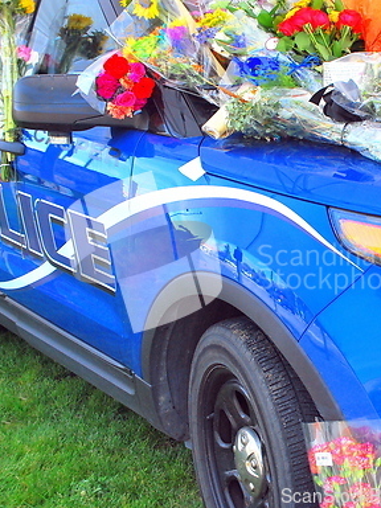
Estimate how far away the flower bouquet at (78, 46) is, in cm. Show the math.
Edge pixels: (69, 14), (69, 70)
True size ≈ 22.8 cm
Apparent size = 70 − 14 = 56 px
Focal length ≈ 830 px
Depth = focal length × true size ÷ apparent size = 830 × 22.8 ÷ 56 = 337.9 cm
